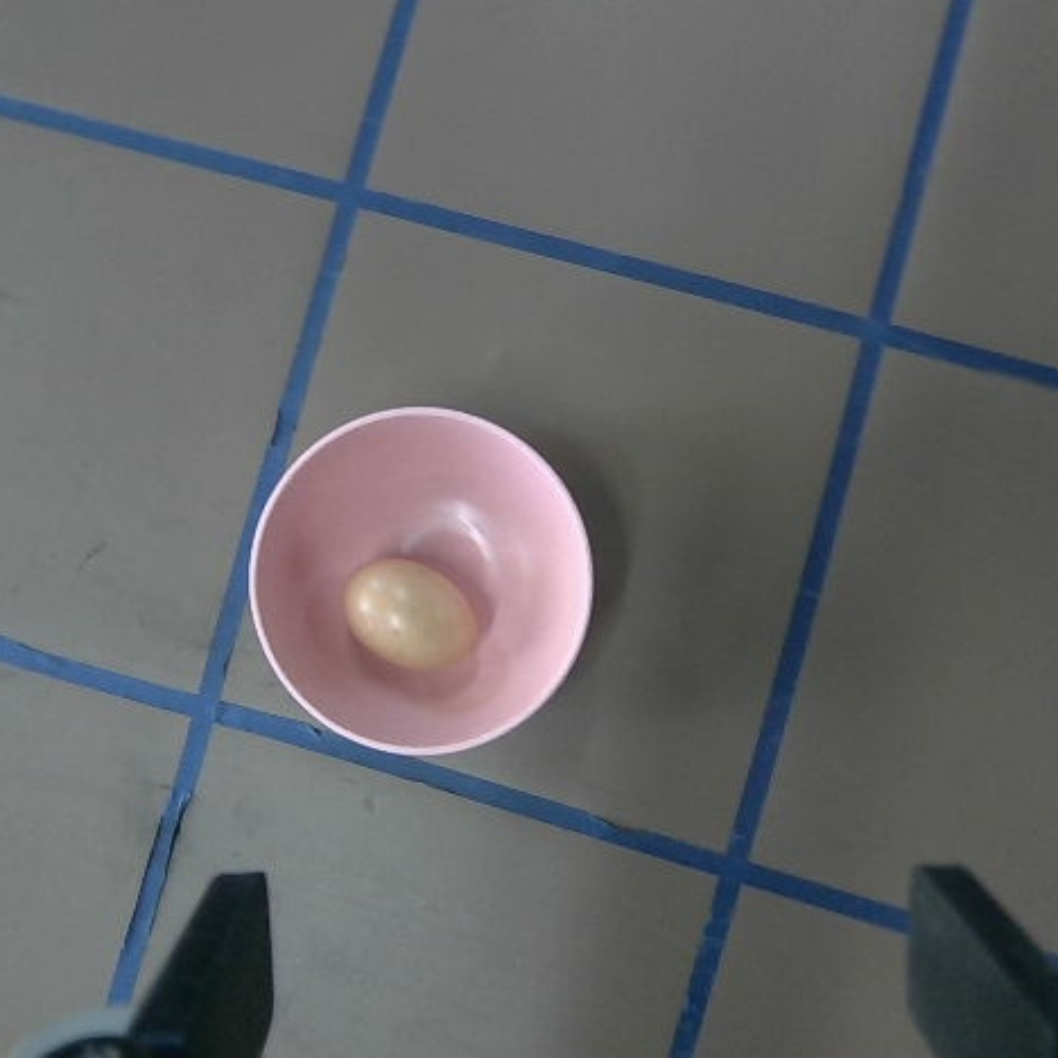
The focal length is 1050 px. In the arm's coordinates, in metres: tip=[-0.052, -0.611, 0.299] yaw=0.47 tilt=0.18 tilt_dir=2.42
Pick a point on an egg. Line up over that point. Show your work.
Egg: pixel (408, 611)
Where the gripper would land: (575, 689)
Gap right in the picture ≈ -0.068 m
Gap up in the picture ≈ 0.036 m
Picture right, in the arm's axes = (cos(yaw), sin(yaw)) = (cos(0.47), sin(0.47)) = (0.892, 0.453)
Picture up, in the arm's axes = (-sin(yaw), cos(yaw)) = (-0.453, 0.892)
Move = gap right · picture right + gap up · picture up = -0.068 · (0.892, 0.453) + 0.036 · (-0.453, 0.892) = (-0.077, 0.001) m
New position = tip + move = (-0.052, -0.611) + (-0.077, 0.001) = (-0.129, -0.610) m
Length of the move = √((-0.077)² + 0.001²) = 0.077 m
Lined up already (within 0.02 m)? 0.077 ≥ 0.02, so no
